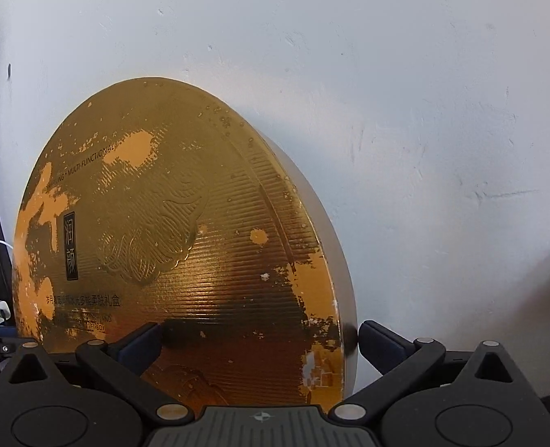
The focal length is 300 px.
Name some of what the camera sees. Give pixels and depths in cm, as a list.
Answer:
- white wall (402, 107): 17.3 cm

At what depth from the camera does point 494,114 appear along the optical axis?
0.492 ft

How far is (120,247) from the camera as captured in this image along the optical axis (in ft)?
0.463

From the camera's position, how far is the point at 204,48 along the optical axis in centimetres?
20.7

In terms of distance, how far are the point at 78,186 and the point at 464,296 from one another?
0.883ft

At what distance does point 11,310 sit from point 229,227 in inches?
20.10

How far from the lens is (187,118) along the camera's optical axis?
0.408ft

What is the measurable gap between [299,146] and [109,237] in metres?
0.133

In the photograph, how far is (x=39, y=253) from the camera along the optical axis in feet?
0.609

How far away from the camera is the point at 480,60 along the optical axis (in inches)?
5.68

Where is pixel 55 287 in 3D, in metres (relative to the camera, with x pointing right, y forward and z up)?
(-0.157, 0.172, -0.043)

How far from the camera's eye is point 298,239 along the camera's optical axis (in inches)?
4.08

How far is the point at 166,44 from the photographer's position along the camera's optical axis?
8.54 inches

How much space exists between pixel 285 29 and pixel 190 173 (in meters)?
0.140

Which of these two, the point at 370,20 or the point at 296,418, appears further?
the point at 370,20

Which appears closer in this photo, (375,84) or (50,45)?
(375,84)

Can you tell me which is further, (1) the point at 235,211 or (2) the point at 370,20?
(2) the point at 370,20

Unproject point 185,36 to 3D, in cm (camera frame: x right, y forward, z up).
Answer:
(-7.2, 21.0, 15.7)
